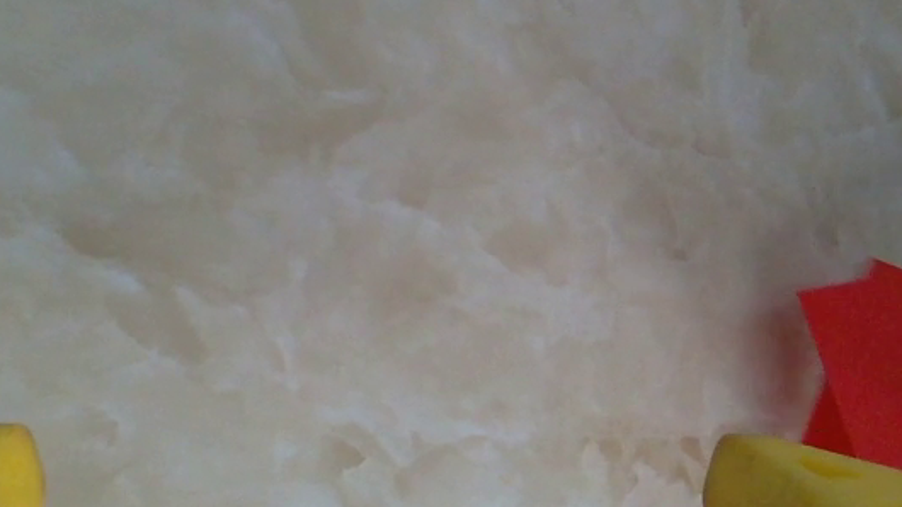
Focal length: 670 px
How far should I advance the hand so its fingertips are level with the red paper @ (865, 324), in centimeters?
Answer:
13.1cm
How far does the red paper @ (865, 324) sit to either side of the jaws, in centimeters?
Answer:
17.8cm right
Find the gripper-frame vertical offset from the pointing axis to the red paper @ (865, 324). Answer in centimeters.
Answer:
6.7cm down
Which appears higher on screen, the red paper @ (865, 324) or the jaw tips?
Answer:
the red paper @ (865, 324)
